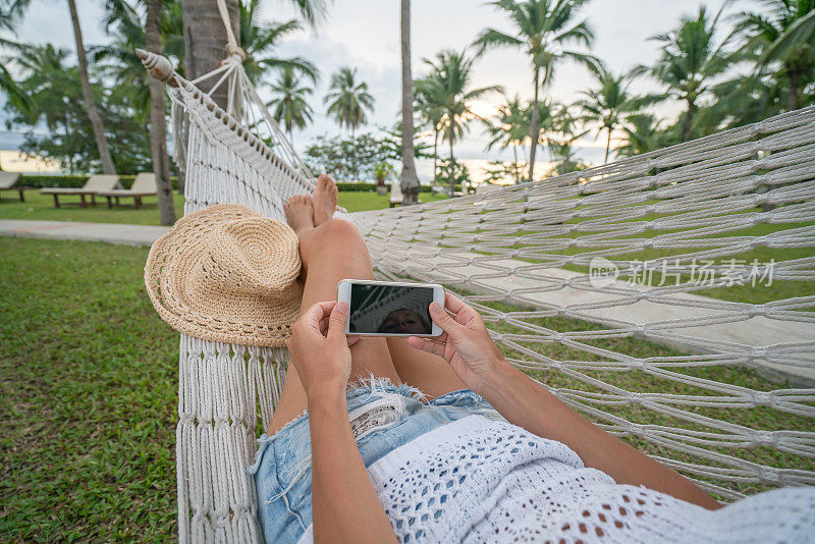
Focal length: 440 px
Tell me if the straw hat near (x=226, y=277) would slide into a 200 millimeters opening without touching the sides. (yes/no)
No
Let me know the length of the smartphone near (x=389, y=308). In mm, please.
Roughly 147 millimeters.
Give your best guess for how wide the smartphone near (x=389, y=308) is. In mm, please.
75 millimeters wide.
